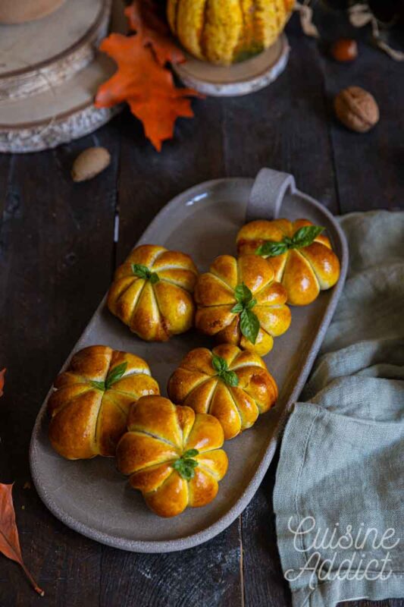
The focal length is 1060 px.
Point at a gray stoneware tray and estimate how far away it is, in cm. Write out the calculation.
Location: (252, 448)
Opposite edges: (112, 545), (288, 175)
Span in the image = sqrt((288 - 112)^2 + (545 - 175)^2) = 410 px
Real span: about 29.7 cm
Distance = focal length * real span / span in the image = 1060 * 29.7 / 410 = 76.8 cm
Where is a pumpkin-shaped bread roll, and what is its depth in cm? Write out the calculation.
Location: (171, 455)
Opposite edges: (141, 399), (200, 505)
Span in the image = sqrt((200 - 141)^2 + (505 - 399)^2) = 121 px
Real span: about 8.0 cm
Distance = focal length * real span / span in the image = 1060 * 8.0 / 121 = 70.1 cm
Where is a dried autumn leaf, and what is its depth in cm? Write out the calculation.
Location: (143, 88)
Opposite edges: (107, 38), (172, 135)
Span in the image = sqrt((172 - 107)^2 + (135 - 38)^2) = 117 px
Real span: about 10.3 cm
Distance = focal length * real span / span in the image = 1060 * 10.3 / 117 = 93.3 cm
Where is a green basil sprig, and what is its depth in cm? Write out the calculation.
Location: (290, 243)
Opposite edges: (255, 254), (324, 228)
Span in the image = sqrt((324 - 255)^2 + (254 - 228)^2) = 74 px
Real span: about 5.5 cm
Distance = focal length * real span / span in the image = 1060 * 5.5 / 74 = 78.8 cm
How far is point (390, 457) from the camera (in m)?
0.745
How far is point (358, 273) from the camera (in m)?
0.838
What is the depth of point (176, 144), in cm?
94.6
